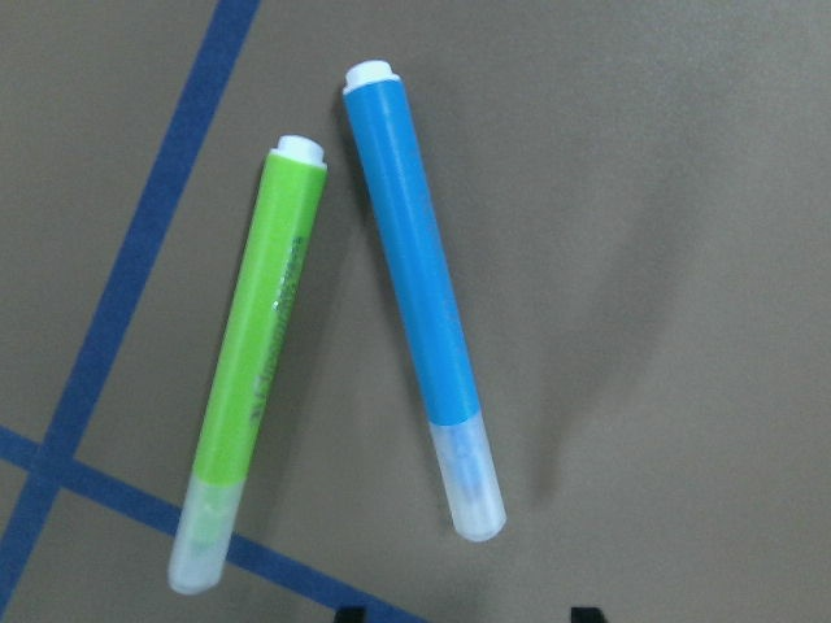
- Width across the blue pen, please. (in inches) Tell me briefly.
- Probably around 0.6 in.
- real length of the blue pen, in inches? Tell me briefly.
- That's around 5.3 in.
